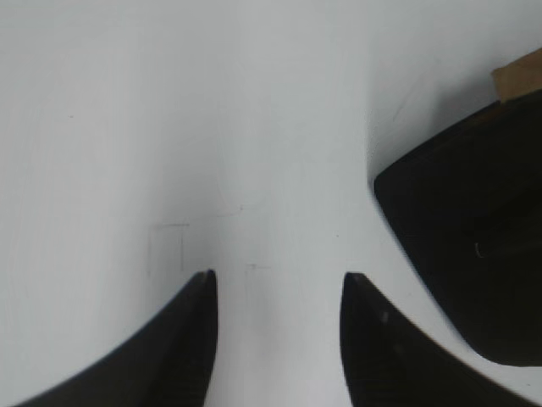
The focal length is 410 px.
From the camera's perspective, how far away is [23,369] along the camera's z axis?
0.997 feet

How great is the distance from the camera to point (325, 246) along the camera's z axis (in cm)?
31.8

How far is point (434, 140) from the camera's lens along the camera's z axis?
329 millimetres

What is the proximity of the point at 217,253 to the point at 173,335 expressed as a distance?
0.237 metres

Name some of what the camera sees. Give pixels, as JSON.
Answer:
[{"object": "bag", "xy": [475, 253]}]

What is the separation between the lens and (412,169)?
308mm

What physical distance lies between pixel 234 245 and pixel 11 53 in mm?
253

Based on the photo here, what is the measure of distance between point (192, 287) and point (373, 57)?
29.7cm

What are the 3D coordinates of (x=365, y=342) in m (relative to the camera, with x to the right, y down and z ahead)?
(0.021, 0.034, 0.094)

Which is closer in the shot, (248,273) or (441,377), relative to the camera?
(441,377)

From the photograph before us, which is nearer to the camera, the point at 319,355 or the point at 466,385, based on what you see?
the point at 466,385

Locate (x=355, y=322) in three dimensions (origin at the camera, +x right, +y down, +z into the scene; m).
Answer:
(0.020, 0.032, 0.101)

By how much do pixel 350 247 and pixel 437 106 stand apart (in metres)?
0.135

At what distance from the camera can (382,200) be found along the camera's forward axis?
0.316 meters

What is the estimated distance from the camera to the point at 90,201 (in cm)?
32.9

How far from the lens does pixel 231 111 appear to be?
341mm

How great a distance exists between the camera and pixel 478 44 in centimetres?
34.8
